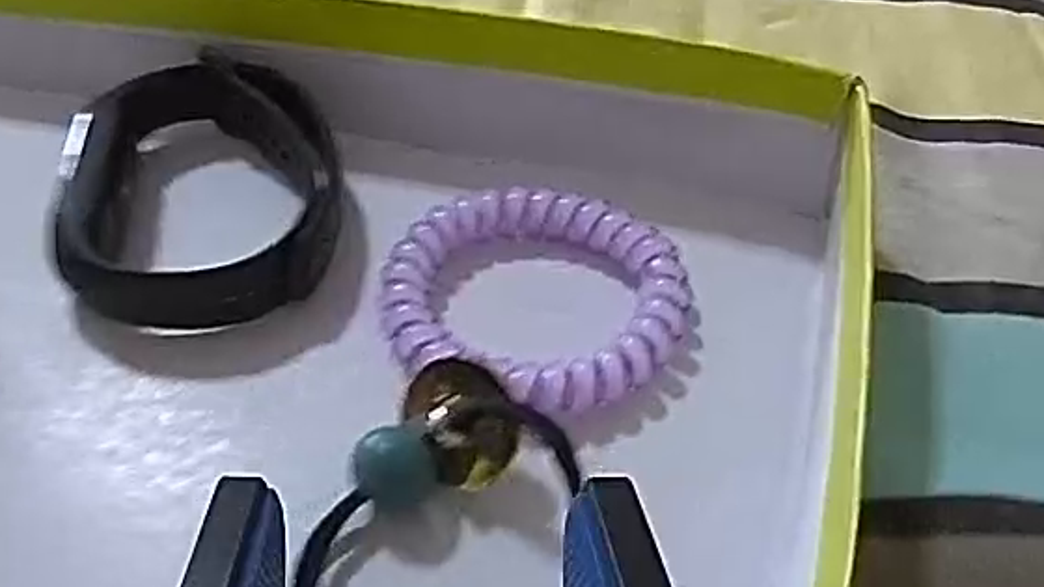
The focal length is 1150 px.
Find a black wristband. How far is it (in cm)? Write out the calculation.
Pixel: (261, 109)
Opposite edges: (58, 191), (342, 191)
Apparent size = 342 - 58 = 284 px
Actual size ≈ 5.4 cm
Depth = focal length · actual size / apparent size = 1150 · 5.4 / 284 = 21.9 cm
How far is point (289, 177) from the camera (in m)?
0.231
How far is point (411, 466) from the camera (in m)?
0.170
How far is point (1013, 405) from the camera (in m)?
0.180
